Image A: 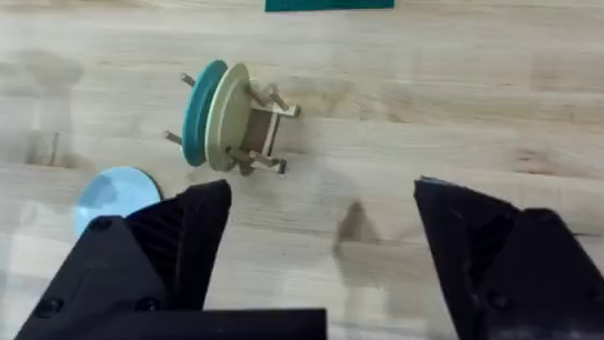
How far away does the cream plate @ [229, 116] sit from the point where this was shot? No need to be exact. 40 centimetres.
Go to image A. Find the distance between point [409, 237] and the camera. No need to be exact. 43 centimetres.
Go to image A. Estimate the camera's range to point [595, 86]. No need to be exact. 41 centimetres.
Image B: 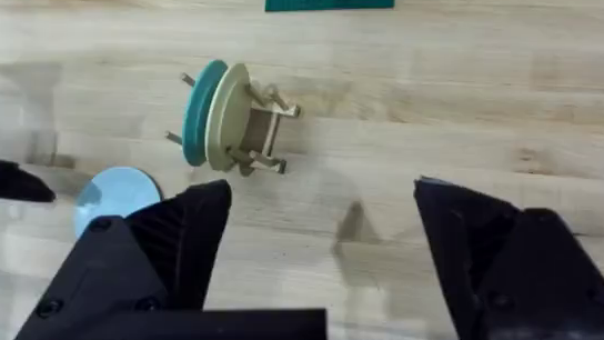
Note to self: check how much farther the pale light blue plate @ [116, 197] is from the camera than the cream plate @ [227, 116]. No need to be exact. 12 centimetres.
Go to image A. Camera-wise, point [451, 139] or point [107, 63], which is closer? Point [451, 139].
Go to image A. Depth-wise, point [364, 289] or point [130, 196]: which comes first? Point [364, 289].
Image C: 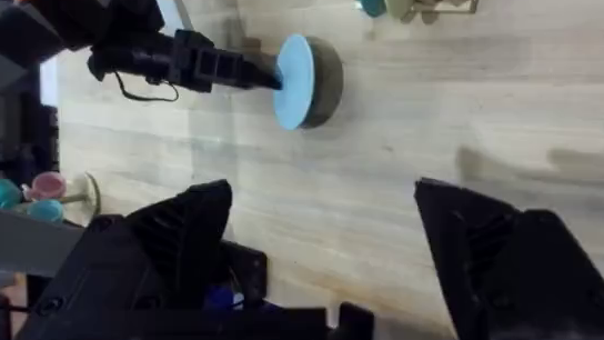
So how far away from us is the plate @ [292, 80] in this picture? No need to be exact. 50 centimetres.
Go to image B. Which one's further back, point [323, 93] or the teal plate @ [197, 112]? Point [323, 93].
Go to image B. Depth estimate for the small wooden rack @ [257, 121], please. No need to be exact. 49 centimetres.
